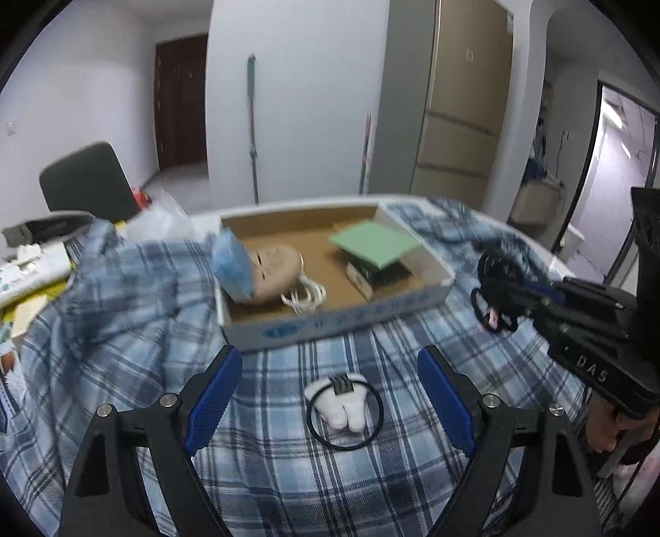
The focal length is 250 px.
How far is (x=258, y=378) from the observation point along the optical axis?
7.57 inches

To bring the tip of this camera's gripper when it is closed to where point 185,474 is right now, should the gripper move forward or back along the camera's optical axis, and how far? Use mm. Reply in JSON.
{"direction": "back", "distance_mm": 91}

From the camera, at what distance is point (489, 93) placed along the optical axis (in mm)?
790

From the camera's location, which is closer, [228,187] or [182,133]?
[228,187]

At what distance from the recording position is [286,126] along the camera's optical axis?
115.5cm

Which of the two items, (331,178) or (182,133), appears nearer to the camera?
(331,178)

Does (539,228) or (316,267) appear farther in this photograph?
(539,228)

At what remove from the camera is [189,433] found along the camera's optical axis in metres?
0.057

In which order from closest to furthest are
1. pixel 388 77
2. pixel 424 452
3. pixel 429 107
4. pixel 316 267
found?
pixel 424 452
pixel 316 267
pixel 429 107
pixel 388 77

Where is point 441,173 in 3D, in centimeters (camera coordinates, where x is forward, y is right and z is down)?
(104.5, 53.2, -49.7)

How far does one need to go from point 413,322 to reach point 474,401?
7.45 inches

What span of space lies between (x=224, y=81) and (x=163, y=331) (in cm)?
129.7

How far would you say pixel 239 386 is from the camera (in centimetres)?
18.3

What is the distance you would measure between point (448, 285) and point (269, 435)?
227mm

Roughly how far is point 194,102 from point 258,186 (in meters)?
2.837

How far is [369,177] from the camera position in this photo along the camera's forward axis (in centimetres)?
148.5

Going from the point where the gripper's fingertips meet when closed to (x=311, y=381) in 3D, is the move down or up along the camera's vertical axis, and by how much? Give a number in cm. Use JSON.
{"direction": "down", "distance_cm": 4.9}

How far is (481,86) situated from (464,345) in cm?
123.7

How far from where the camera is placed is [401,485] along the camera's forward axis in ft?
0.423

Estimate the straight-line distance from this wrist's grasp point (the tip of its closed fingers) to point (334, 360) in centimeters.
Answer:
9.2

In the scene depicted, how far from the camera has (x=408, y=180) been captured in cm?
110.0

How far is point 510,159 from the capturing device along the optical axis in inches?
46.22

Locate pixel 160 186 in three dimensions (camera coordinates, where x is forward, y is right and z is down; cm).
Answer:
(256.5, -216.5, -118.7)

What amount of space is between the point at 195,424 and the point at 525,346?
0.320m

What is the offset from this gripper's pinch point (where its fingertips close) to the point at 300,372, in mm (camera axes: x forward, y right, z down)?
(71, -24, 44)

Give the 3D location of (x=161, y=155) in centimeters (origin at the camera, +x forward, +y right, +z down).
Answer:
(291.3, -258.4, -188.8)

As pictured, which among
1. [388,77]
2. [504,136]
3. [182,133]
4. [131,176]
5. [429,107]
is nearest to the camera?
[429,107]
